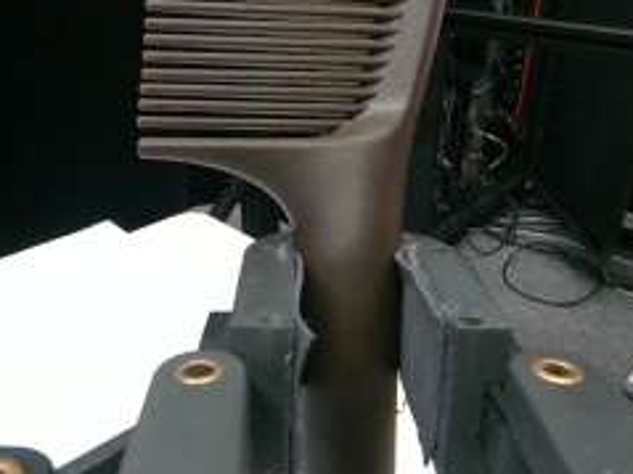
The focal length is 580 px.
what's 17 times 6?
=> 102
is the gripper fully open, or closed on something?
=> closed on something
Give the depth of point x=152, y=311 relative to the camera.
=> approx. 0.415 m
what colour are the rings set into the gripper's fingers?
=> The rings are a brass or gold colour.
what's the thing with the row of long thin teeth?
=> a comb
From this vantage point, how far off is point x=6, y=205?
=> approx. 0.648 m
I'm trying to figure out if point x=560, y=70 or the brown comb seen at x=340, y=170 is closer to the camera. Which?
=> the brown comb seen at x=340, y=170
